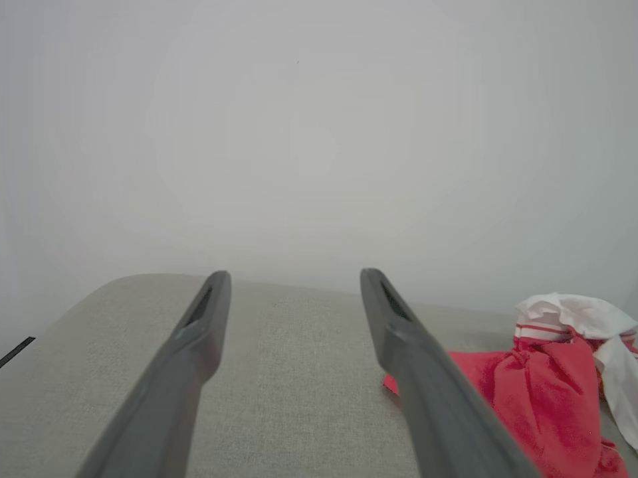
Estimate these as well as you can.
What distance is the pale wall located at (300,133) from the camera at, in millimetres? Tell me briefly. -> Close to 546 mm.
What distance is the garment located at (512,399) from the camera at, in millimetres? Tell me briefly. -> Close to 269 mm.
What distance is the point at (474,64) from the camera at, in millimetres? Tell me briefly. -> Close to 531 mm.
What distance is the point at (630,254) from the camera at, in millimetres? Tell me briefly. -> Close to 719 mm.
